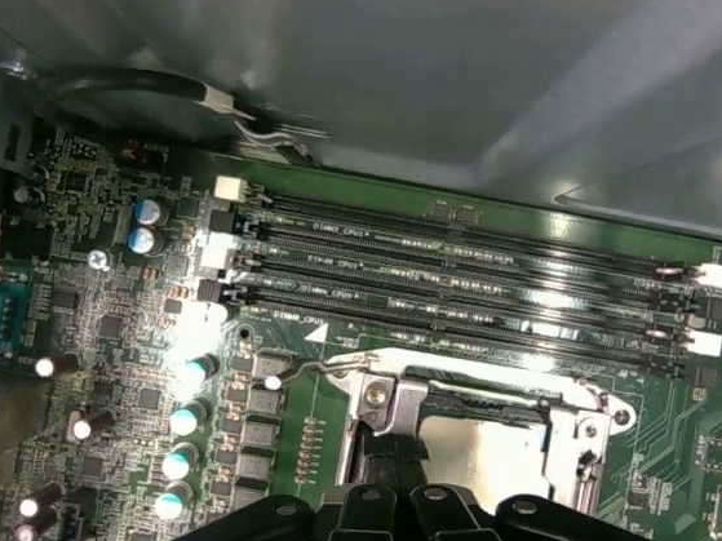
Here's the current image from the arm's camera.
excess range of the spot at x=147, y=123 relative to the spot at x=627, y=22 - 3.3 inches
the spot at x=217, y=404 distance to camera - 6.6 inches
camera depth of the spot at x=171, y=433 - 6.6 inches
